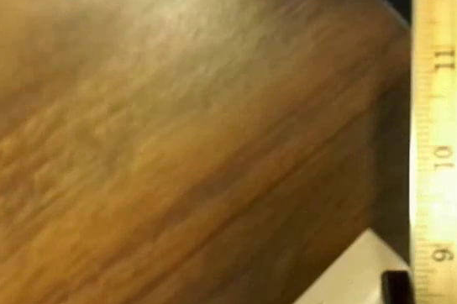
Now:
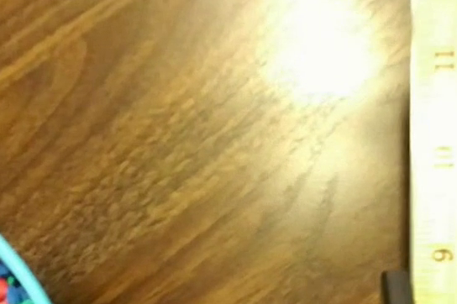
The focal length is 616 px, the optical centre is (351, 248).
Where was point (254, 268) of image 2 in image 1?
out of view
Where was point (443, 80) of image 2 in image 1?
moved
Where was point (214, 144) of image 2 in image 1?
out of view
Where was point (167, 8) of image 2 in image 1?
out of view
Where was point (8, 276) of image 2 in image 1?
out of view
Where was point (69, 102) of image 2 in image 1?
out of view
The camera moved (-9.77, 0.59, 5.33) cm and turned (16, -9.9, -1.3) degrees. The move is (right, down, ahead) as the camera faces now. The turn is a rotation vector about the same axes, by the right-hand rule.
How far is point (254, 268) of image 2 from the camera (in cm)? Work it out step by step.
Match in image 1: out of view, so can't triangulate
Estimated depth ≈ 22.6 cm
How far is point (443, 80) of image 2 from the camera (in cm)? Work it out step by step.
Match in image 1: it moved, so can't triangulate
Estimated depth ≈ 16.1 cm
